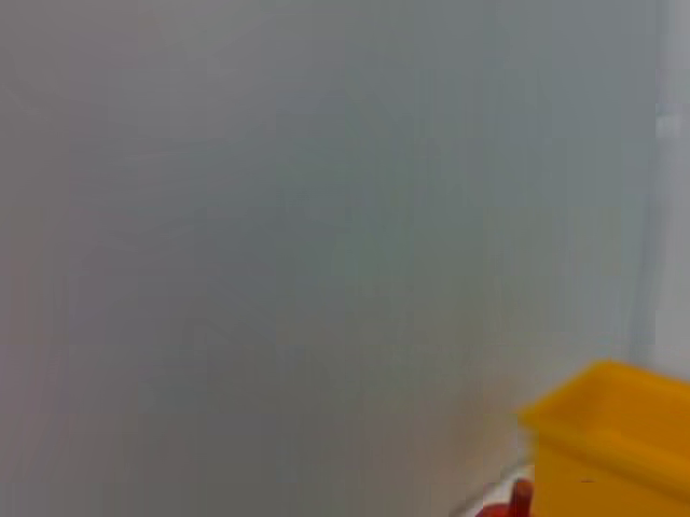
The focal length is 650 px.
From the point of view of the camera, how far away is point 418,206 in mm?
405

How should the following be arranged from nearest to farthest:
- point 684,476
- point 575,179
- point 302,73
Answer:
point 302,73
point 684,476
point 575,179

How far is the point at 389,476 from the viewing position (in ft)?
1.430

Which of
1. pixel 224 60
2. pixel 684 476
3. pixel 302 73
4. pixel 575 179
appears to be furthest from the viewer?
pixel 575 179

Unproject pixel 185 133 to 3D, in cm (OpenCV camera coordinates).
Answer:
(-6.2, -5.3, 26.9)

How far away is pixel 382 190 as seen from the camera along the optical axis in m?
0.374

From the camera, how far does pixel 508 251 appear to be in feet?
1.663

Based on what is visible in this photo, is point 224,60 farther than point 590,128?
No

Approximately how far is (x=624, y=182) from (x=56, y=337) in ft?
1.953

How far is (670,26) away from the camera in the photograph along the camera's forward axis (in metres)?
0.697

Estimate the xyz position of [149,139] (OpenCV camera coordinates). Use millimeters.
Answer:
(-73, -48, 258)

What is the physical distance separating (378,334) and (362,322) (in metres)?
0.020

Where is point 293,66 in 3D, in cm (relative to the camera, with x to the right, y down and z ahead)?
(-2.0, -9.1, 30.7)

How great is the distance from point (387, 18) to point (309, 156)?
91 mm

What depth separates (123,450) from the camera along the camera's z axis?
0.908 feet

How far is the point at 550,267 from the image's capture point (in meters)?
0.572

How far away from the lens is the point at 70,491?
0.262 m

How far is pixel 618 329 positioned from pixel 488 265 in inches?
13.41

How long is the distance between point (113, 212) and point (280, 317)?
0.108m

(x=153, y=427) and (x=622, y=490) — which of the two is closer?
(x=153, y=427)

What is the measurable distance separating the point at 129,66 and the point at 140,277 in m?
0.082

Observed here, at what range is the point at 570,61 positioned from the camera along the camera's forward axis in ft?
1.740

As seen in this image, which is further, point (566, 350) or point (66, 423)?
point (566, 350)
